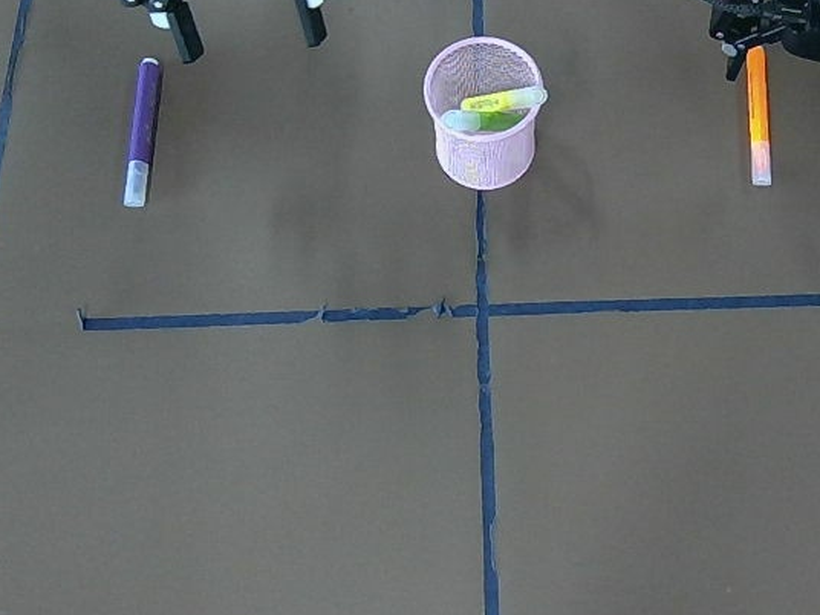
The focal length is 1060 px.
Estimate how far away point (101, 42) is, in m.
0.919
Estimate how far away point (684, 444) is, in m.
0.799
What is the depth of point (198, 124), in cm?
88.9
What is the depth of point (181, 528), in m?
0.756
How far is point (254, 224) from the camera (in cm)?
85.4
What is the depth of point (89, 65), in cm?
91.2
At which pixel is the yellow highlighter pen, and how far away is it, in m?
(499, 101), 0.834 m
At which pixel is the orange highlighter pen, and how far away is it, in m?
(756, 57), 0.930 m
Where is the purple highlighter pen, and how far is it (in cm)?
(146, 112), 88.2 cm
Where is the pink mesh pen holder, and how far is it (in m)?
(464, 69), 0.859 m
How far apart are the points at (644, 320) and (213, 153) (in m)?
0.383
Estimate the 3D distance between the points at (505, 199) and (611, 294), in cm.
11.8
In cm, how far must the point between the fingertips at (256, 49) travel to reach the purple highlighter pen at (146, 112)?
21.7
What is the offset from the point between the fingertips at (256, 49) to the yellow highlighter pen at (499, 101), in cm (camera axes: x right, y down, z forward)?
15.9, 2.6, 11.6
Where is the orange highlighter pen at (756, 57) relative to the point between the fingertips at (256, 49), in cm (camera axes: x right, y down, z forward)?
38.0, -2.0, 21.2
